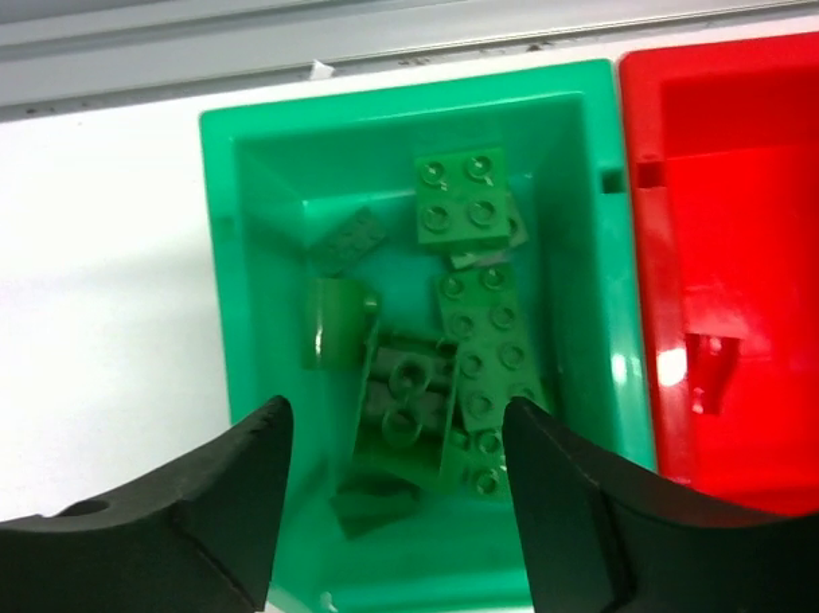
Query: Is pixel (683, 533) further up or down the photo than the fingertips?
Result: In the photo, pixel (683, 533) appears further down.
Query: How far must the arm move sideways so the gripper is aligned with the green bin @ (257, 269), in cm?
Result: 4.3 cm left to line up with the green bin @ (257, 269).
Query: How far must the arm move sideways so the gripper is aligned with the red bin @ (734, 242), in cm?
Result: 13.9 cm right to line up with the red bin @ (734, 242).
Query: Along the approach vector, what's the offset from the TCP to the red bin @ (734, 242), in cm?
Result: 8.6 cm or so.
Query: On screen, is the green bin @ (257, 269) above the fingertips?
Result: Yes.
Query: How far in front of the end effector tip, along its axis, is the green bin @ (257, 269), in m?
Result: Estimated 0.040 m.
